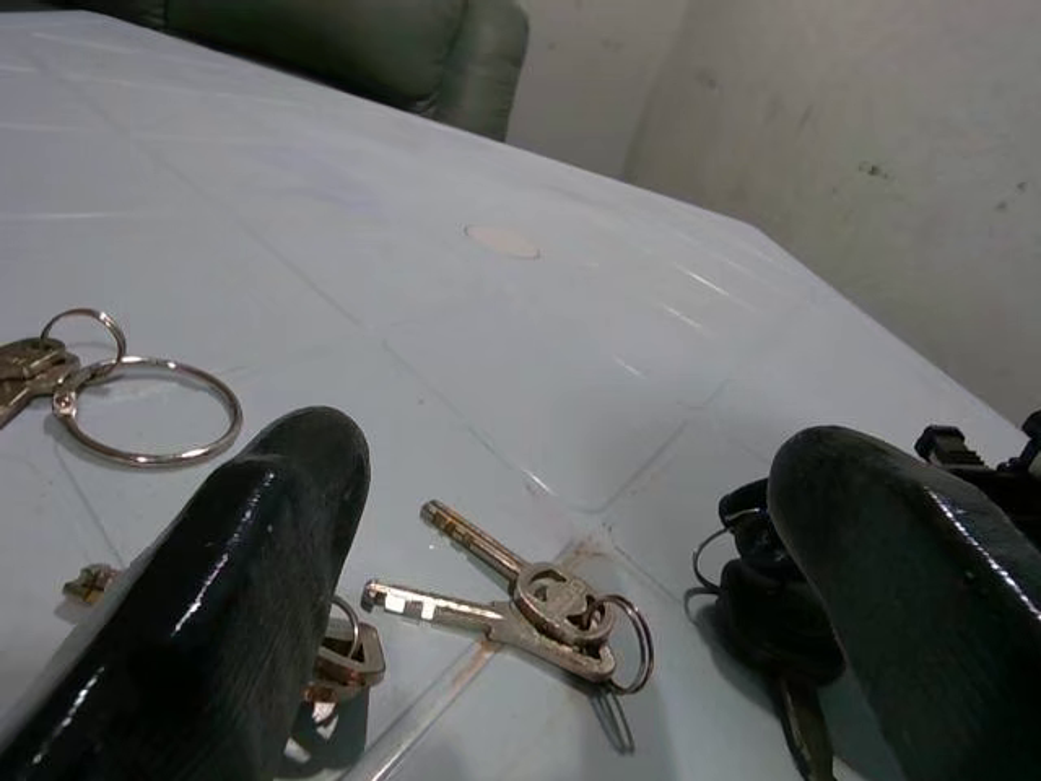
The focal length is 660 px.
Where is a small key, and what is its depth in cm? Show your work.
Position in the image: (496, 619)
Endpoints: (369, 584), (614, 661)
Span in the image = √((614 - 369)² + (661 - 584)²) = 257 px
Physical span ≈ 6.0 cm
Distance = focal length · physical span / span in the image = 660 · 6.0 / 257 = 15.4 cm
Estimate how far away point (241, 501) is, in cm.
6.8
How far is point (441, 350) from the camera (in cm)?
25.5
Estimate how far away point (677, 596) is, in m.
0.18
